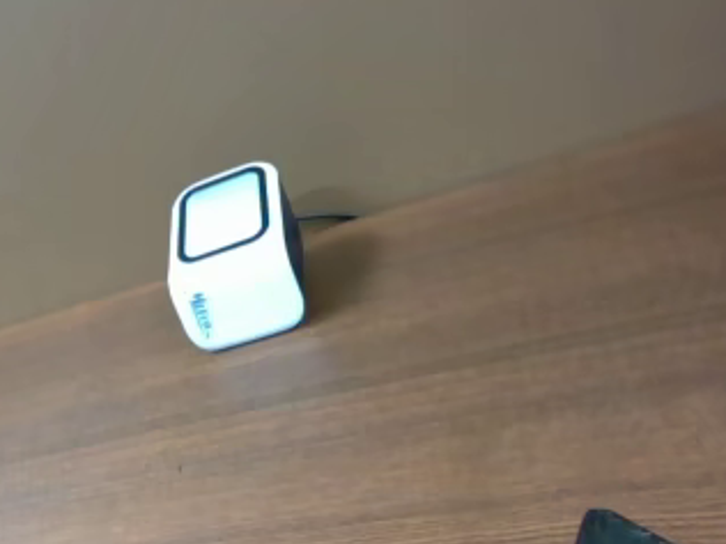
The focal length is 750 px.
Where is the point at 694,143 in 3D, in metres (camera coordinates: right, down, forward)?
(0.219, -0.088, 0.558)

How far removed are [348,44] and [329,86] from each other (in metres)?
0.03

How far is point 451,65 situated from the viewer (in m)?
0.58

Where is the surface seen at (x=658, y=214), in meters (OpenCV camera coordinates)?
(0.174, -0.035, 0.496)

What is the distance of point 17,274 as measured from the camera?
680 millimetres

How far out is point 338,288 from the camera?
55.0 cm

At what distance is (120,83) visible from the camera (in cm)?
58.5

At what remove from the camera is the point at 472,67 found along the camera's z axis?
0.58 meters

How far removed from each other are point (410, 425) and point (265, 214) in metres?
0.20

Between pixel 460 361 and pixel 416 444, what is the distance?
65 mm

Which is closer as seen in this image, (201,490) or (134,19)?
(201,490)

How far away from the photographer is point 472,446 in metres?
0.37

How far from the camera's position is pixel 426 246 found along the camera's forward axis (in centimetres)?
56.1

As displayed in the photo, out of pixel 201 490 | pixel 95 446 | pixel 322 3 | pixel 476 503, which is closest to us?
pixel 476 503

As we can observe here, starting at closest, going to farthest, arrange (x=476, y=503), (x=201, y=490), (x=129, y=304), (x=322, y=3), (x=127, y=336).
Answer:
(x=476, y=503) → (x=201, y=490) → (x=322, y=3) → (x=127, y=336) → (x=129, y=304)

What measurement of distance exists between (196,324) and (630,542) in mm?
451

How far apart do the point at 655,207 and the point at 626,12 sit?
15.0 centimetres

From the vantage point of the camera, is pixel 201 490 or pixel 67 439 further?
pixel 67 439

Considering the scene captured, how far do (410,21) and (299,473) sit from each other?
34.3 centimetres

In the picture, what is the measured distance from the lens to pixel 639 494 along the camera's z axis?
0.32m

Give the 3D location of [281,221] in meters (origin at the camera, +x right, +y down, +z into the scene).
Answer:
(-0.058, -0.035, 0.519)

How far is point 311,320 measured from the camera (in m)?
0.52

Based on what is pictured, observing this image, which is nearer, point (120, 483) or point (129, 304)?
point (120, 483)
